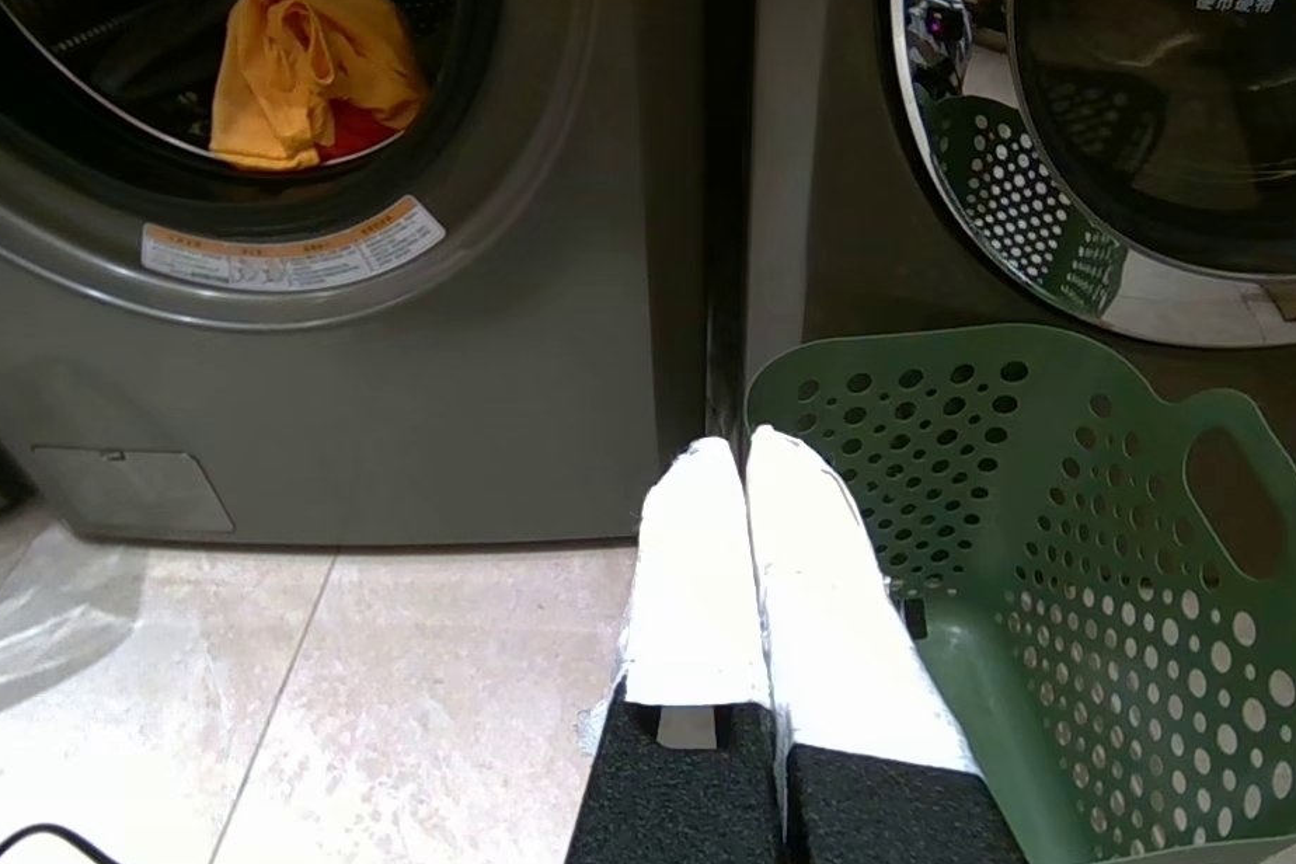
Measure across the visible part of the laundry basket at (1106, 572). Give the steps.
Physical size ≈ 38.5 cm
Endpoints: (952, 330), (1280, 846)
Size in the image = sqrt((1280 - 952)^2 + (846 - 330)^2) = 611 px
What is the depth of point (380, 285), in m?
0.704
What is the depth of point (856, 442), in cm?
72.7
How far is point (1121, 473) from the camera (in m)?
0.643
